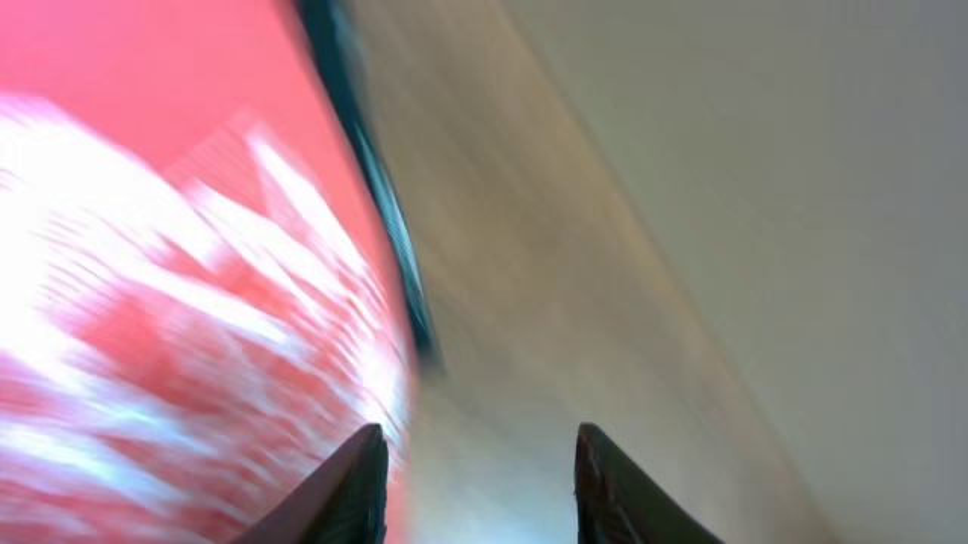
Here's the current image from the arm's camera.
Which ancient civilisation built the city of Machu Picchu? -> Machu Picchu was built by the Inca civilisation.
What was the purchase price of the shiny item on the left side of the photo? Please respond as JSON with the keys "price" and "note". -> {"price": null, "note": "The price cannot be determined from the photo."}
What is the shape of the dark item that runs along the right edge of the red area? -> It is long, narrow and strip-like.
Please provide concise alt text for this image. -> A blurry close-up from a gripper camera shows a glossy red and white surface beside a plain brownish-grey background.
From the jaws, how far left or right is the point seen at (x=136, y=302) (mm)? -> Estimate: 150 mm to the left.
